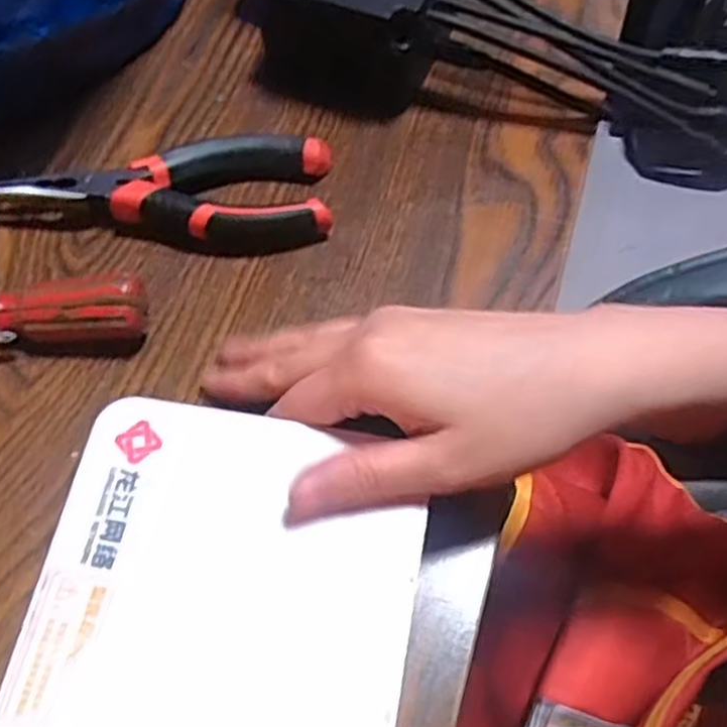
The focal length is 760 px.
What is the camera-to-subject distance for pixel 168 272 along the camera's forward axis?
342 millimetres

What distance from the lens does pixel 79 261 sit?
13.61 inches

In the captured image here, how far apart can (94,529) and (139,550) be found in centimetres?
1.7

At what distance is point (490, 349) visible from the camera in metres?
0.25

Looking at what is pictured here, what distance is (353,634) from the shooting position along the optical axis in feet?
0.76

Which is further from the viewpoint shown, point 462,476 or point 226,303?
point 226,303

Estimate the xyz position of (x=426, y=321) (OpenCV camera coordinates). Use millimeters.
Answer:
(20, -13, 255)

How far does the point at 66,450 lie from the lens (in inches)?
11.72

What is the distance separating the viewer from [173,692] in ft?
0.72

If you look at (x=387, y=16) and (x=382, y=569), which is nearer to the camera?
(x=382, y=569)

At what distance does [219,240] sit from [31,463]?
0.12m

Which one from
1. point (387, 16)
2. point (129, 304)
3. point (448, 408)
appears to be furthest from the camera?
point (387, 16)

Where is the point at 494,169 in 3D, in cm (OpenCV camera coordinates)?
(6.0, -8.7, 36.9)

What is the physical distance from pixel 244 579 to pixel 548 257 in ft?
0.64

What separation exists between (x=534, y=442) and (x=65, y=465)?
0.18m

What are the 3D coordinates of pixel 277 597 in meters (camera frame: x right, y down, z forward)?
(-0.028, 0.077, 0.237)

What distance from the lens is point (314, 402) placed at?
26.0 cm

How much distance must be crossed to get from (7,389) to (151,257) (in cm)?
8.6

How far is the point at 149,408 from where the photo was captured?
269 millimetres

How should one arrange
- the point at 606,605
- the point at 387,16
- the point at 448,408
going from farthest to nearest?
the point at 606,605, the point at 387,16, the point at 448,408

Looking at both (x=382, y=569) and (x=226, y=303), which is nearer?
(x=382, y=569)

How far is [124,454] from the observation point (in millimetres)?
260

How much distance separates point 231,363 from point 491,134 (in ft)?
0.57
